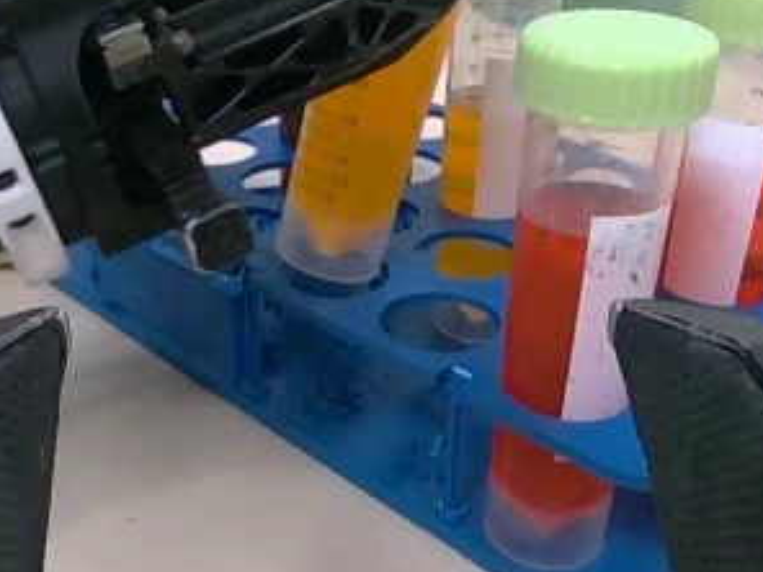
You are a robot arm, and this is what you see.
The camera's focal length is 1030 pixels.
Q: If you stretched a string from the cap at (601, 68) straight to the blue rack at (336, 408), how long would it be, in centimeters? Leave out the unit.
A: 11.9
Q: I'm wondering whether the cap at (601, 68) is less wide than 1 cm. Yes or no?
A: no
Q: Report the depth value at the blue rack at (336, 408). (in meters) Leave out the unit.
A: 0.261
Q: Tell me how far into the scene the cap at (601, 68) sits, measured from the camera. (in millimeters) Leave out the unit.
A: 167
